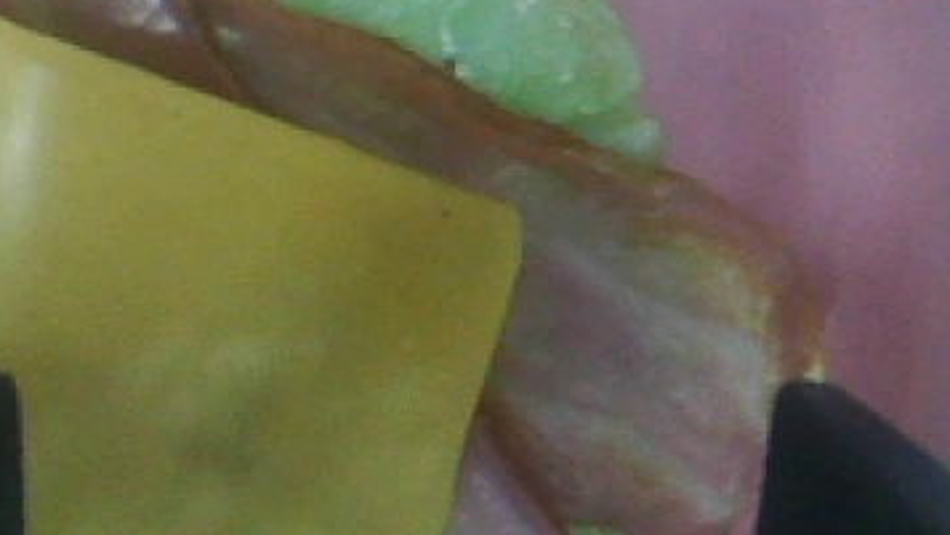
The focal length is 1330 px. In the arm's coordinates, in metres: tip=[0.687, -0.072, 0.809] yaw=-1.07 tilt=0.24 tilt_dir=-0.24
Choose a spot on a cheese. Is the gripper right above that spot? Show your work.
Cheese: at (243, 312)
Going straight down, the gripper lands at: (377, 417)
Gap right in the image ≈ -0.013 m
Gap up in the image ≈ 0.012 m
Image right, in the arm's axes = (cos(yaw), sin(yaw)) = (cos(-1.07), sin(-1.07)) = (0.480, -0.877)
Image up, in the arm's axes = (-sin(yaw), cos(yaw)) = (0.877, 0.480)
Move = gap right * image right + gap up * image up = -0.013 * (0.480, -0.877) + 0.012 * (0.877, 0.480) = (0.004, 0.017) m
Target = tip + move = (0.687, -0.072) + (0.004, 0.017) = (0.691, -0.055) m
Distance to move = sqrt(0.004^2 + 0.017^2) = 0.017 m
Lined up (within 0.02 m)? 0.017 < 0.02, so yes
